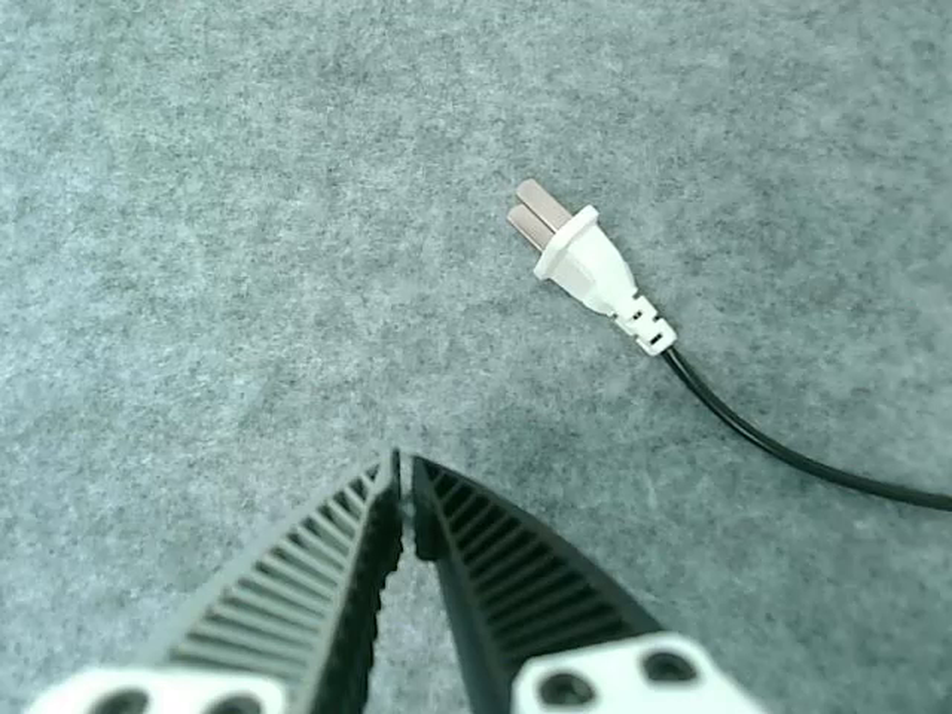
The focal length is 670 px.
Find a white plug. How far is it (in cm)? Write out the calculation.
Pixel: (580, 261)
Endpoints: (526, 182), (622, 329)
Apparent span = √((622 - 526)² + (329 - 182)²) = 176 px
True span ≈ 4.1 cm
Depth = focal length · true span / apparent span = 670 · 4.1 / 176 = 15.6 cm
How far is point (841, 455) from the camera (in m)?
0.152
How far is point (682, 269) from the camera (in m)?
0.165
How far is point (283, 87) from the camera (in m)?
0.184
